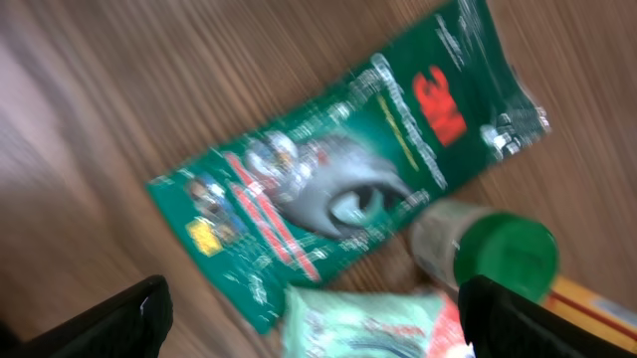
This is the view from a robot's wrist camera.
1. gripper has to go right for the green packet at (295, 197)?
No
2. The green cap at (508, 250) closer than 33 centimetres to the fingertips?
Yes
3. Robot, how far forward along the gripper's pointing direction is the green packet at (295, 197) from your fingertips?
Roughly 0.135 metres ahead of the tips.
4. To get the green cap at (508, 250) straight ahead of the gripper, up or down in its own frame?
In the gripper frame, pointing straight at the green cap at (508, 250) requires the gripper to move down.
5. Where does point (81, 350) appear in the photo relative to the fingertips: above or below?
Point (81, 350) appears below the fingertips in the photo.
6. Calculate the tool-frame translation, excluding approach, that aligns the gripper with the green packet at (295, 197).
It's 0.017 metres to the left and 0.043 metres down.
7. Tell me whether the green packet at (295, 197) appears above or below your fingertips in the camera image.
In the camera image, the green packet at (295, 197) is above the fingertips.
